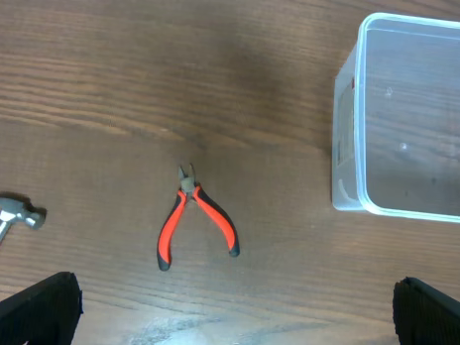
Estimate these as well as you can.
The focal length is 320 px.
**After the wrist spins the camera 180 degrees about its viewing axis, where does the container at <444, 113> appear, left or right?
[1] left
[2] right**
1

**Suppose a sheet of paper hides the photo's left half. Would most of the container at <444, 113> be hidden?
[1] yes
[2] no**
2

